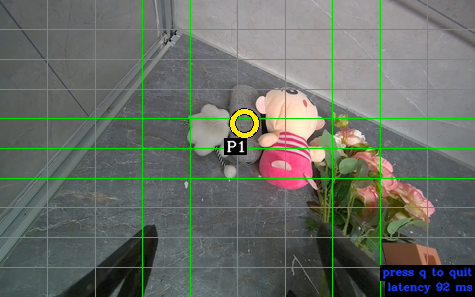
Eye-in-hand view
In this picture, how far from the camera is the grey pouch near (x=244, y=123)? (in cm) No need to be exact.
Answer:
30 cm, roughly.
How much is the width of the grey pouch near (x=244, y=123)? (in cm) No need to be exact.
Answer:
Best guess: 6 cm.
